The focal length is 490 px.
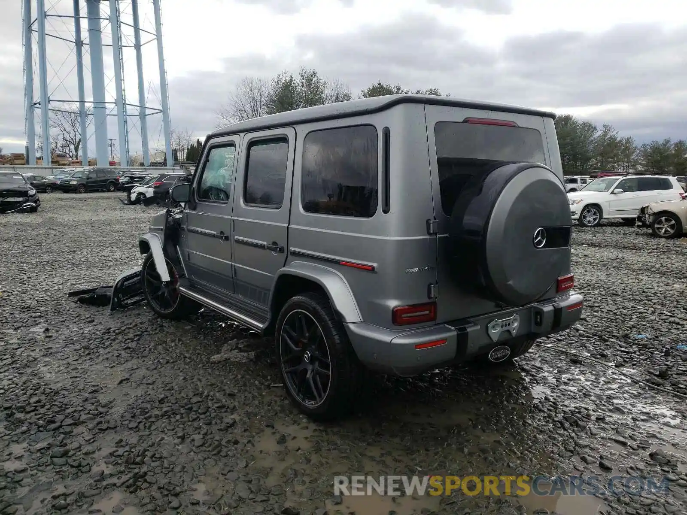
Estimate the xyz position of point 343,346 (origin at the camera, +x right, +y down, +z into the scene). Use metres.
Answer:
(0.00, 0.56, 3.05)

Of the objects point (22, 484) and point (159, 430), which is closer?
point (22, 484)

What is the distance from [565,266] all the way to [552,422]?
107 centimetres

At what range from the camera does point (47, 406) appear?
3621 mm

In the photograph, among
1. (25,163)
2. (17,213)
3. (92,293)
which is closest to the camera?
(92,293)

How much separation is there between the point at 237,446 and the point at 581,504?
1.97 m

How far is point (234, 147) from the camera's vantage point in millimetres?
4328

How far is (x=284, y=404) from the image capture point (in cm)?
359

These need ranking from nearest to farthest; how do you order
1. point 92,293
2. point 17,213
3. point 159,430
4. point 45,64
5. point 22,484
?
point 22,484 → point 159,430 → point 92,293 → point 17,213 → point 45,64

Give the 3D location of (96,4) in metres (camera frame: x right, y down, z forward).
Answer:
(-20.53, -21.06, 40.47)

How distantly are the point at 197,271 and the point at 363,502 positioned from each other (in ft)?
10.3

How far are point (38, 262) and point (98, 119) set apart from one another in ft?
119

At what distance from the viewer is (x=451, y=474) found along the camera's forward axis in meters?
2.77

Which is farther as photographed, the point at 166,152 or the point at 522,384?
the point at 166,152

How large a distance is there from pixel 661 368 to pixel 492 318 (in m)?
2.11

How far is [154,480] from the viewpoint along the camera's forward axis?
2.72 metres

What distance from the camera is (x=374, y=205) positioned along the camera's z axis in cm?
291

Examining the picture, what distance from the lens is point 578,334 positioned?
510 centimetres

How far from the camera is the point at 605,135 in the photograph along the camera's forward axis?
172 feet

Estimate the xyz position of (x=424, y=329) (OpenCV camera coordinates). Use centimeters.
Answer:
(48, 43, 289)

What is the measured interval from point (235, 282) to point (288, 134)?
1452mm

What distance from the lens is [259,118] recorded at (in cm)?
407

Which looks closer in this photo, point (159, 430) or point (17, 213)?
point (159, 430)
